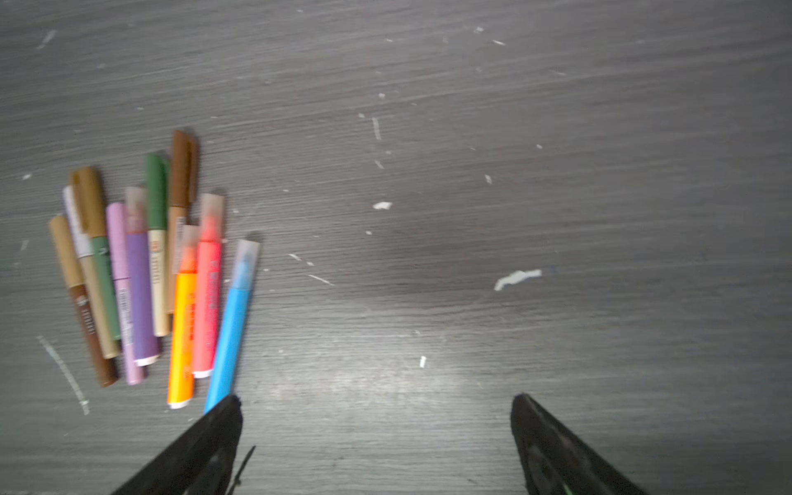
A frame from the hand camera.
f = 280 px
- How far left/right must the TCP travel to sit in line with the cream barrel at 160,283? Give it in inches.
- 7.1in left to line up with the cream barrel at 160,283.
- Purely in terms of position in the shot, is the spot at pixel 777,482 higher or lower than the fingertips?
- The spot at pixel 777,482 is lower in the shot.
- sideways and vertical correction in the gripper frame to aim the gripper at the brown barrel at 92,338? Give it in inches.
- The alignment correction needed for the brown barrel at 92,338 in the gripper's own frame is 9.4in left and 2.9in down.
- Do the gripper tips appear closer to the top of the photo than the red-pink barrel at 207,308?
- No.
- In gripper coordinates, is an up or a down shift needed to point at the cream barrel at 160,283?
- For pointing at the cream barrel at 160,283, the required vertical shift in the gripper frame is down.
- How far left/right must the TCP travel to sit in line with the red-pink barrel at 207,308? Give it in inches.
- 5.4in left to line up with the red-pink barrel at 207,308.
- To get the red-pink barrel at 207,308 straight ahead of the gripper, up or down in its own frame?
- In gripper coordinates, the vertical direction toward the red-pink barrel at 207,308 is down.
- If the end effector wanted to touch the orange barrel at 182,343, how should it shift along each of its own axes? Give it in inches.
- Using the gripper's own axes, the move from the fingertips to the orange barrel at 182,343 is 6.1in left, 2.7in down and 3.8in forward.
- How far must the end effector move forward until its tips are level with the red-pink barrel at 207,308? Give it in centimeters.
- Close to 10.8cm.
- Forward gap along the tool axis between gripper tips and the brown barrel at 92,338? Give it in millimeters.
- Approx. 107mm.
